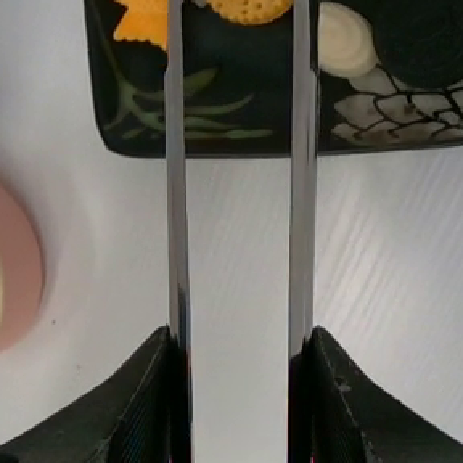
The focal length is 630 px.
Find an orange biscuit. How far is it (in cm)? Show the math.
Position in the image: (259, 7)
Endpoints: (207, 0), (291, 3)
Apparent size = √((291 - 207)² + (3 - 0)²) = 84 px
Real size ≈ 3.8 cm
Distance = focal length × real size / apparent size = 630 × 3.8 / 84 = 28.5 cm
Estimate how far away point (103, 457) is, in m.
0.075
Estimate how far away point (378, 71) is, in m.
0.268
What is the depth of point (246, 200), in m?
0.307
